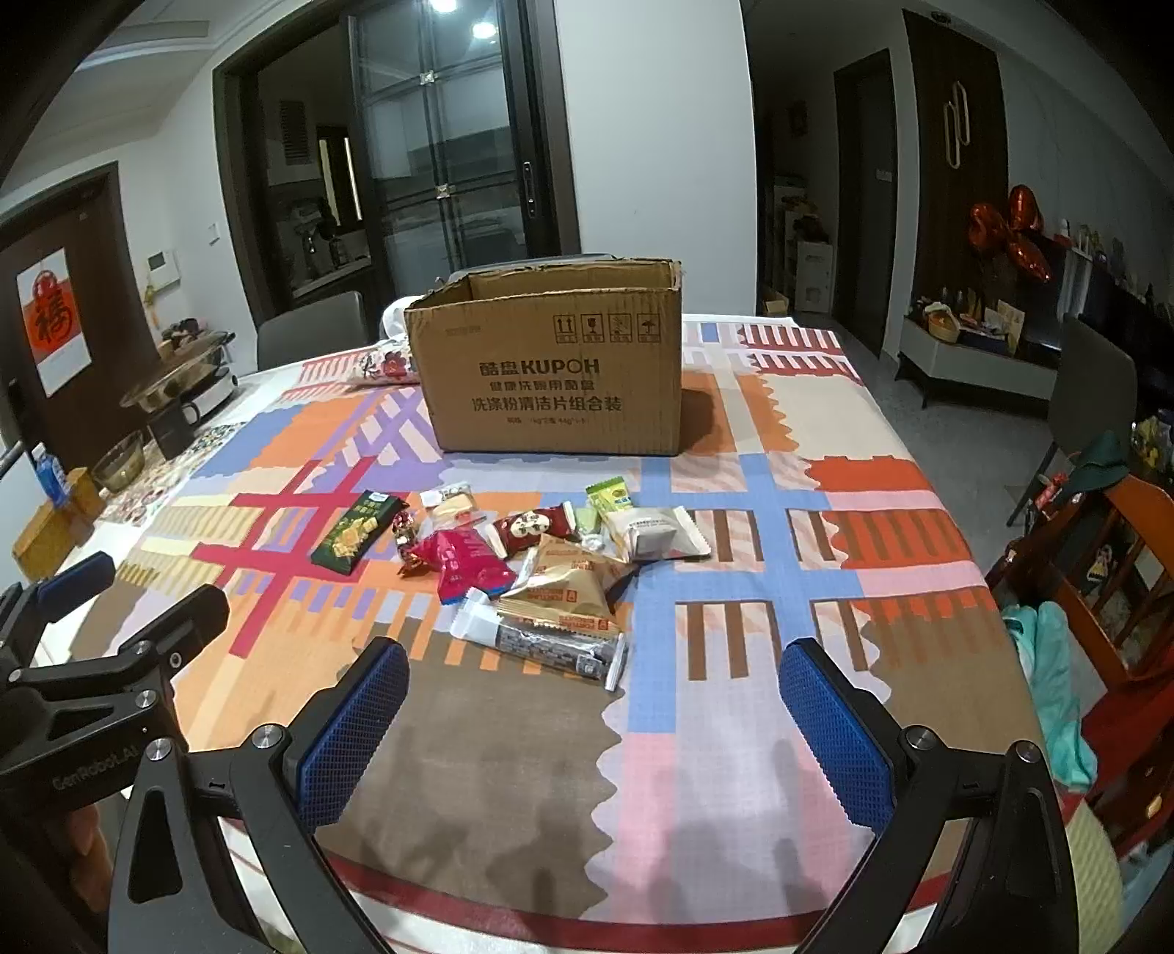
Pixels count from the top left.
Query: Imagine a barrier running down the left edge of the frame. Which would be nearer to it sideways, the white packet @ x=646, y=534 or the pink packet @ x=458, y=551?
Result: The pink packet.
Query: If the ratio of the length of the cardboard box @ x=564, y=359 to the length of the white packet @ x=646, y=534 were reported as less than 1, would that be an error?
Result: Yes.
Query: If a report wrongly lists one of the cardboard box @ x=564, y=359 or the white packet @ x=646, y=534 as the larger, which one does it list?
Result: The white packet.
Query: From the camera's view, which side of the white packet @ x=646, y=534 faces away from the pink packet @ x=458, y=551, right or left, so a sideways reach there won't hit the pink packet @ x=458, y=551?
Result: Right.
